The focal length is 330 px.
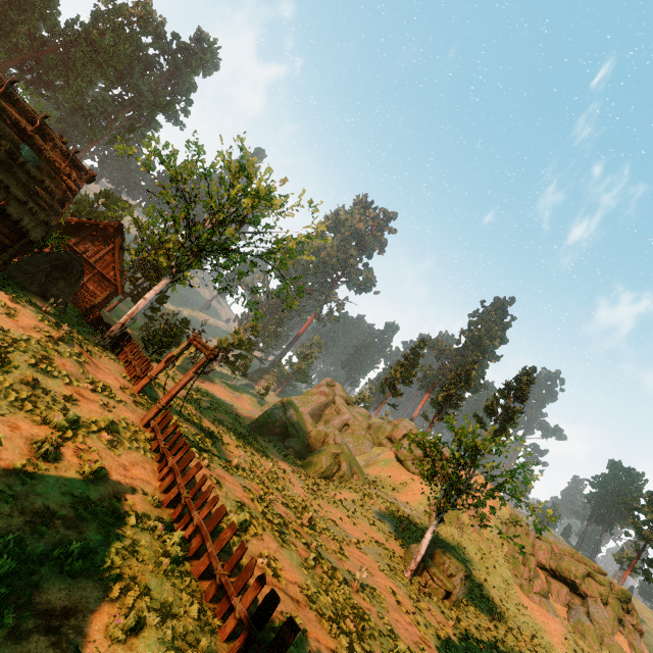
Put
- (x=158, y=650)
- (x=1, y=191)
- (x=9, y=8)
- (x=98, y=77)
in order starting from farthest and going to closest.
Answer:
1. (x=98, y=77)
2. (x=9, y=8)
3. (x=1, y=191)
4. (x=158, y=650)

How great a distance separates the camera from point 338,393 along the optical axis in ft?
173

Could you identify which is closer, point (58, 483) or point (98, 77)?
point (58, 483)

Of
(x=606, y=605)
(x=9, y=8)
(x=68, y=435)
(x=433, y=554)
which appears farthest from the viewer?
(x=9, y=8)

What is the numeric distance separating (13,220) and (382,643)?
76.6ft

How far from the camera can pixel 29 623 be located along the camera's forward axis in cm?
467

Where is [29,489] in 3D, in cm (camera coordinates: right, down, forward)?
(-631, 345, 693)

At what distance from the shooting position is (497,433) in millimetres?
41781

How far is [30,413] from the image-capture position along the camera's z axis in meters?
9.13

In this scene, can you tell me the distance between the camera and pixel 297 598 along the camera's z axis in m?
9.20

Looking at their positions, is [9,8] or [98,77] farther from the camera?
[98,77]

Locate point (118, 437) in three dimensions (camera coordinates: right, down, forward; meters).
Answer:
(-6.52, 3.48, 10.25)

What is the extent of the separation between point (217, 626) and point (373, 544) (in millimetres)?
16898

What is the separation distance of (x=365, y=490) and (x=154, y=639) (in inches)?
1111

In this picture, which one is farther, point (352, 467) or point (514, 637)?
point (352, 467)

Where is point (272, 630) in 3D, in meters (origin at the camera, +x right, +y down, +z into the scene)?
(-1.18, 6.71, 7.22)

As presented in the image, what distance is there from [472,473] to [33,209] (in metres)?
28.3

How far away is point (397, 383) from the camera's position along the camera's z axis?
52.7m

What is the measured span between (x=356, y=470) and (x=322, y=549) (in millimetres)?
19306

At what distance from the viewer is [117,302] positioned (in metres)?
49.7

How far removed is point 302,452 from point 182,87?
8437 cm

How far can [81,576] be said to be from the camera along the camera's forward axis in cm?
560

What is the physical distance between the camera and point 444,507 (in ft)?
64.1
